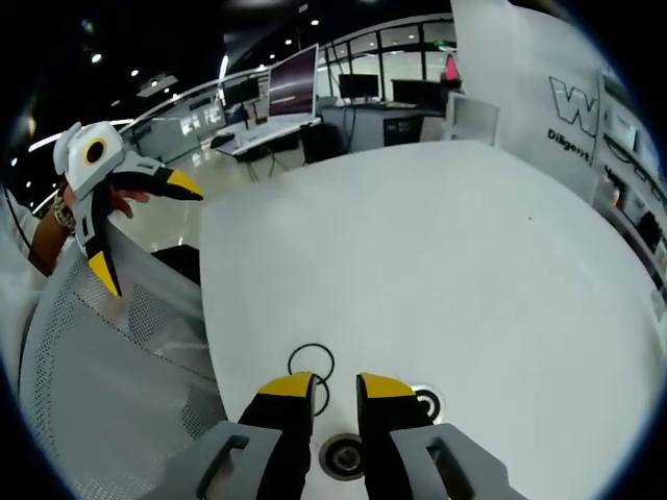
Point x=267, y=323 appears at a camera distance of 23 cm.
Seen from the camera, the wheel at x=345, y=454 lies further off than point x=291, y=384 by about 3 cm.
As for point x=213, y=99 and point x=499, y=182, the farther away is point x=213, y=99.
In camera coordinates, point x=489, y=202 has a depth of 37 cm.
